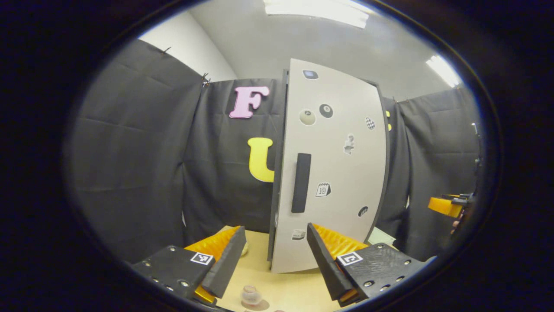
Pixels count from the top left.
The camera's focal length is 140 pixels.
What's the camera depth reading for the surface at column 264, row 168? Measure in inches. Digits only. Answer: 33.4
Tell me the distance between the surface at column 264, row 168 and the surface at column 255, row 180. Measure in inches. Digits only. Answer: 4.1
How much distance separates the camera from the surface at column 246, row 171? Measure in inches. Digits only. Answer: 34.1
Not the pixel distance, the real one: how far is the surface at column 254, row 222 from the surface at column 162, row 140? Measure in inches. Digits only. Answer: 34.7
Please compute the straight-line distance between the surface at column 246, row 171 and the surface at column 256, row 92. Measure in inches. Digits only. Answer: 28.7
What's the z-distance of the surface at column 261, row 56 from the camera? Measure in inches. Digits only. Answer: 73.1
